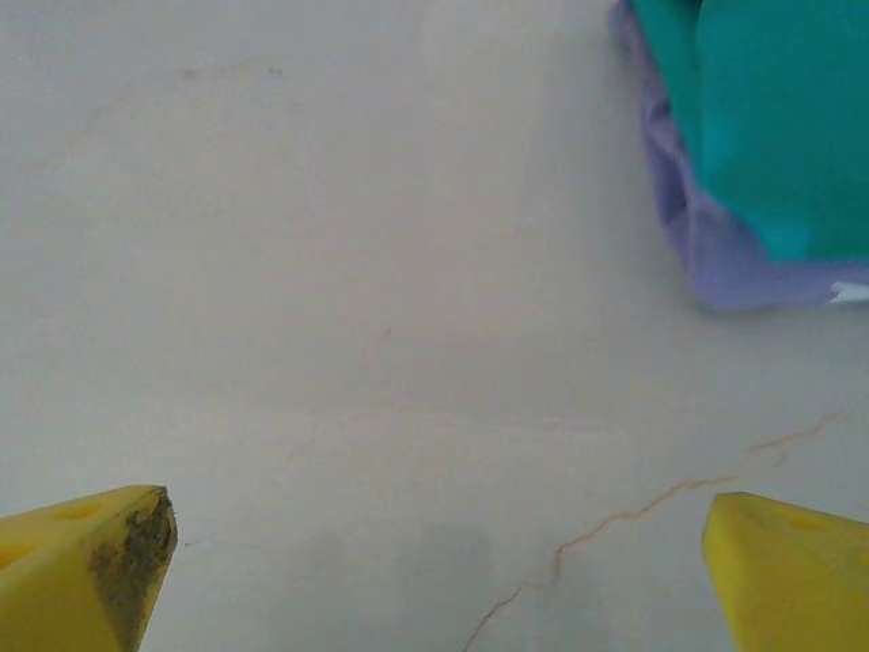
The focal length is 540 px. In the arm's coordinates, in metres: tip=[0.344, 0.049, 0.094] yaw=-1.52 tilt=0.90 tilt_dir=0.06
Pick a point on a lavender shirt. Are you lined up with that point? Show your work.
Lavender shirt: pixel (720, 279)
Going straight down, the gripper lands at: (439, 542)
Error right in the image ≈ 0.090 m
Error up in the image ≈ 0.079 m
Image right, in the arm's axes = (cos(yaw), sin(yaw)) = (cos(-1.52), sin(-1.52)) = (0.051, -0.999)
Image up, in the arm's axes = (-sin(yaw), cos(yaw)) = (0.999, 0.051)
Move = error right × image right + error up × image up = 0.090 × (0.051, -0.999) + 0.079 × (0.999, 0.051) = (0.084, -0.086) m
Target = tip + move = (0.344, 0.049) + (0.084, -0.086) = (0.428, -0.037) m
Length of the move = √(0.084² + (-0.086)²) = 0.120 m
Lined up (within 0.02 m)? 0.120 ≥ 0.02, so no
